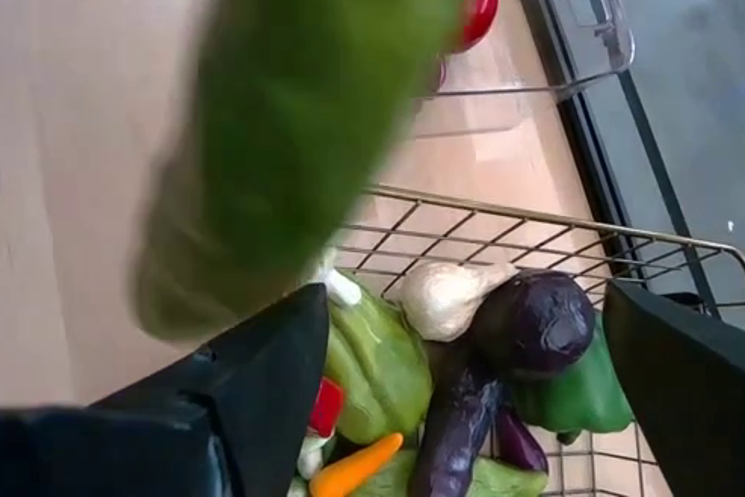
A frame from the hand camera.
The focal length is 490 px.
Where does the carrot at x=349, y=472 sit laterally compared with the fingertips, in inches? 1.7 in left
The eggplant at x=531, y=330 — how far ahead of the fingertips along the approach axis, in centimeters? 12.8 cm
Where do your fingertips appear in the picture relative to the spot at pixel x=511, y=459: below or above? above
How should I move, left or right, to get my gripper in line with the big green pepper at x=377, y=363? left
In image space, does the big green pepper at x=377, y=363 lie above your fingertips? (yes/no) no
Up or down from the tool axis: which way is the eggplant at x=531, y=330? down
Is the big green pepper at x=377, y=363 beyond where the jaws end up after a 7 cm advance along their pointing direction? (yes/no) yes
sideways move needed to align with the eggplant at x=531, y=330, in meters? 0.051 m right
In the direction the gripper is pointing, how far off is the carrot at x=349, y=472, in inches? 3.8 in
